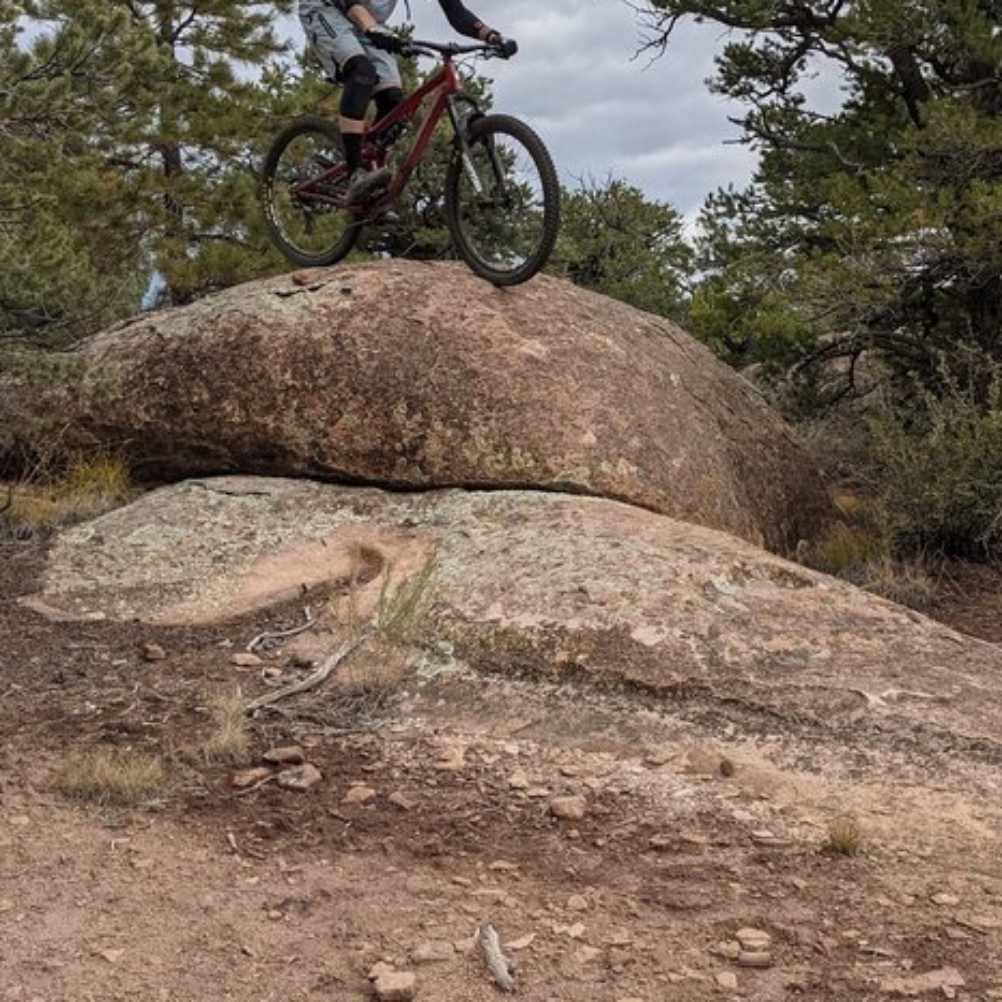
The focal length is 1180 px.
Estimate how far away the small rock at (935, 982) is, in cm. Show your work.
Edge pixels: (898, 982), (965, 982)
True size ~ 15.9 cm
Size in the image = 965 - 898 = 67 px
Distance from the camera = focal length * true size / size in the image = 1180 * 15.9 / 67 = 280.0 cm
